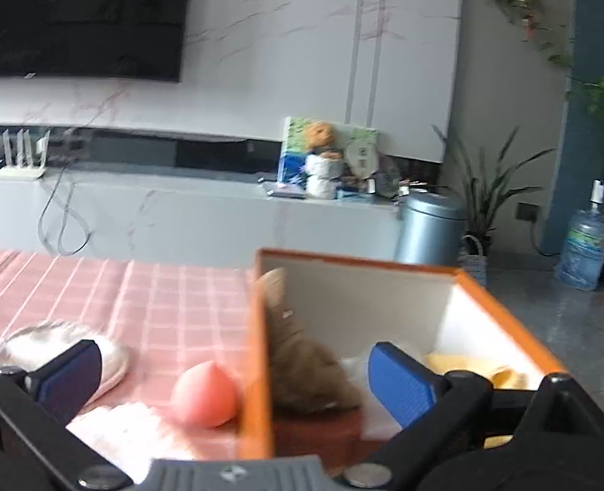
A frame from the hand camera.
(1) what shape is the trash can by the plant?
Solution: It's a cylinder with a round lid.
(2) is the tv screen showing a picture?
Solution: No, it's dark.
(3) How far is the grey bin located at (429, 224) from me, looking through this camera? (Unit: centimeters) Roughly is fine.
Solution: Roughly 159 cm from the viewpoint.
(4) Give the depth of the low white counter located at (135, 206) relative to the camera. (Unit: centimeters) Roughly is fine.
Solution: Roughly 156 cm from the viewpoint.
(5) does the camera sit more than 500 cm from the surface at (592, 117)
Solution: no
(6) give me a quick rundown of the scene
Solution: A gripper with blue pads is over a pink checked cloth, next to an open orange-edged box with a brown fuzzy item inside. A peach-colored rounded item and some pale soft items lie on the cloth. Behind are a long white counter with a router and other items, a dark TV on the wall, a metallic bin, plants and a water jug.
